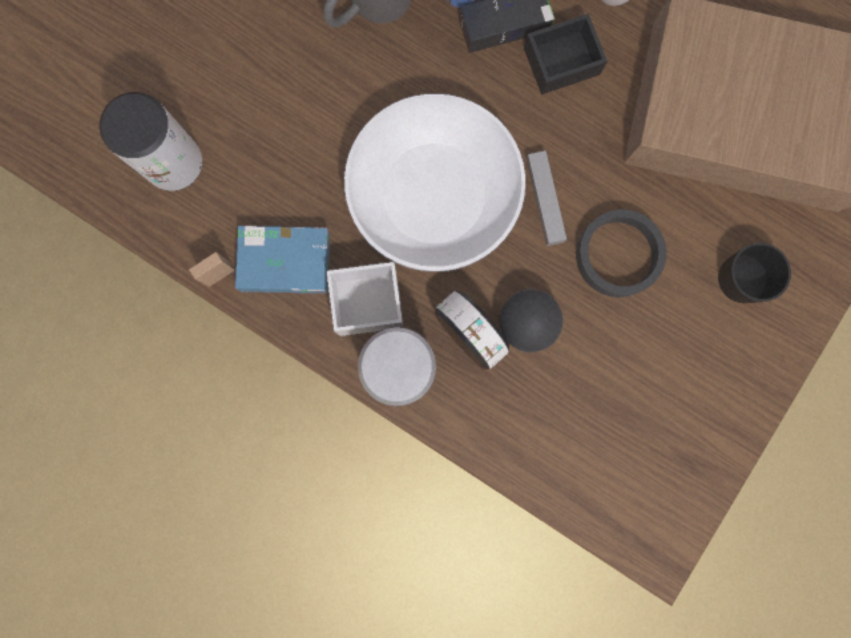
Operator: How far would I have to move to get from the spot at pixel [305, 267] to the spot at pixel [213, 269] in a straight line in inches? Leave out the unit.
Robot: 4
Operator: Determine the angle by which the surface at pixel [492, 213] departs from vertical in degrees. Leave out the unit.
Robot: 56
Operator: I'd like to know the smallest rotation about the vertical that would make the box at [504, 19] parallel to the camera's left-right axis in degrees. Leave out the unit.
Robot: 16
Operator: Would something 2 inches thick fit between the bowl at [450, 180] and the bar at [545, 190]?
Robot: No
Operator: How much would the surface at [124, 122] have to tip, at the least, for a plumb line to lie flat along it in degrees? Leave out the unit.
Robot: 90
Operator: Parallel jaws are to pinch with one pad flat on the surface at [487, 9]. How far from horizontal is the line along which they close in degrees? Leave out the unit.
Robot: 90
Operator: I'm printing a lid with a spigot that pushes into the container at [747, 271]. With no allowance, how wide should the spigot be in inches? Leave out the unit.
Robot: 2
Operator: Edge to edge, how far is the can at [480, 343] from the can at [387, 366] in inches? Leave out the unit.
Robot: 1
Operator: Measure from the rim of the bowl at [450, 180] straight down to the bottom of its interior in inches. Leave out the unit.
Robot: 2
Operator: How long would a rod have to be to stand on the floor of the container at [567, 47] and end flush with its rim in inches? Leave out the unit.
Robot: 1
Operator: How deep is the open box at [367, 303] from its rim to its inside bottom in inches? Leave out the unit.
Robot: 2
